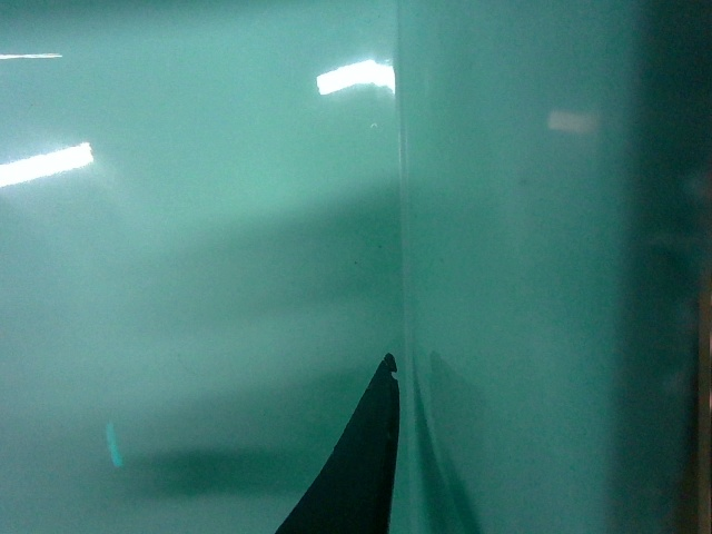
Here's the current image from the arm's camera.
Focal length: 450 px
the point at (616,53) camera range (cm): 4.9
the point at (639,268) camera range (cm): 6.3
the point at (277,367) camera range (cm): 12.1
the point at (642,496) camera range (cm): 6.7
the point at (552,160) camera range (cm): 5.4
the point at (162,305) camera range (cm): 11.8
